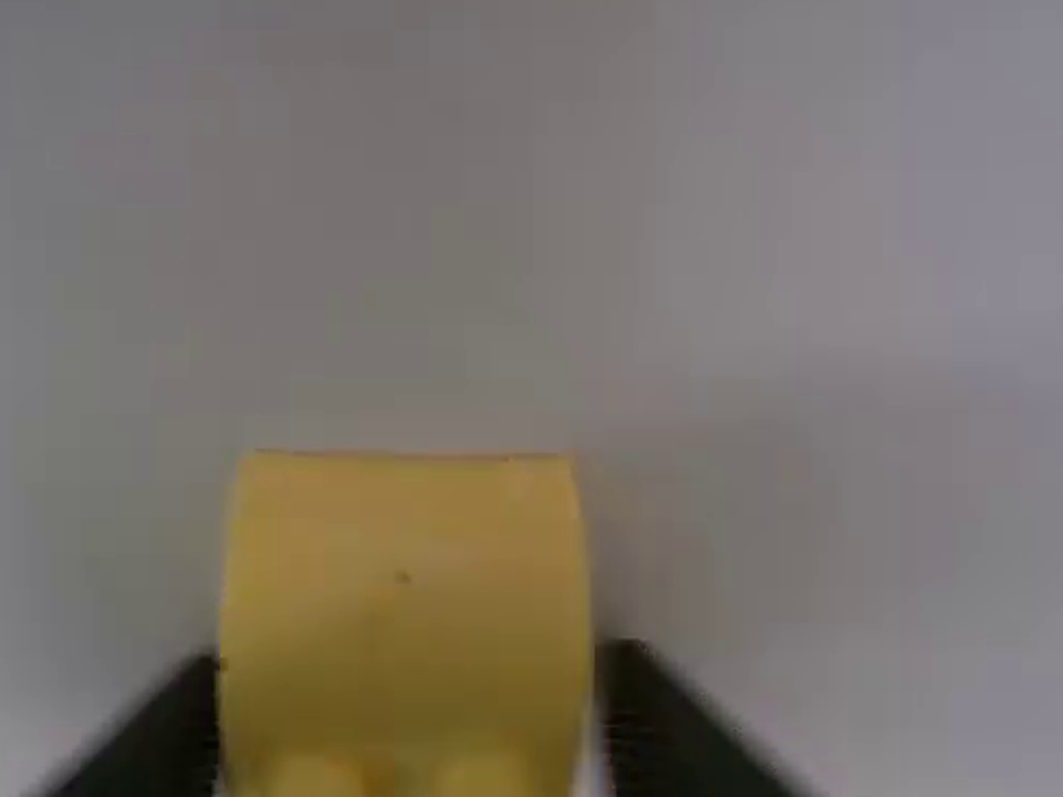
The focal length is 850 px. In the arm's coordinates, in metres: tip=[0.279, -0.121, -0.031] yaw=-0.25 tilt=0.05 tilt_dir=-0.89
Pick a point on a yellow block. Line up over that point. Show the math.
Yellow block: at (408, 610)
Going straight down, the gripper lands at: (417, 695)
Error right in the image ≈ -0.001 m
Error up in the image ≈ 0.024 m
Image right, in the arm's axes = (cos(yaw), sin(yaw)) = (cos(-0.25), sin(-0.25)) = (0.969, -0.247)
Image up, in the arm's axes = (-sin(yaw), cos(yaw)) = (0.247, 0.969)
Move = error right × image right + error up × image up = -0.001 × (0.969, -0.247) + 0.024 × (0.247, 0.969) = (0.005, 0.024) m
New position = tip + move = (0.279, -0.121) + (0.005, 0.024) = (0.284, -0.097) m
Distance to move = √(0.005² + 0.024²) = 0.025 m
Lined up already (within 0.02 m)? 0.025 ≥ 0.02, so no
